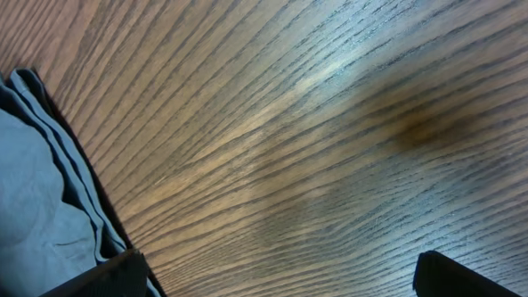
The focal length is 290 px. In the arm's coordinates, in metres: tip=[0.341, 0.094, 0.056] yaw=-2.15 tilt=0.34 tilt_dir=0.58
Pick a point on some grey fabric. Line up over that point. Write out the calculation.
Grey fabric: at (46, 241)
Spot straight below the gripper: (319, 190)
Offset right in the image ~ -0.220 m
Offset up in the image ~ -0.071 m
Image right, in the arm's axes = (cos(yaw), sin(yaw)) = (cos(-2.15), sin(-2.15)) = (-0.547, -0.837)
Image up, in the arm's axes = (-sin(yaw), cos(yaw)) = (0.837, -0.547)
Move = offset right * image right + offset up * image up = -0.220 * (-0.547, -0.837) + (-0.071) * (0.837, -0.547) = (0.061, 0.223) m
New position = tip + move = (0.341, 0.094) + (0.061, 0.223) = (0.402, 0.317) m
Distance to move = sqrt(0.061**2 + 0.223**2) = 0.231 m
Already lined up (within 0.02 m)? 0.231 >= 0.02, so no
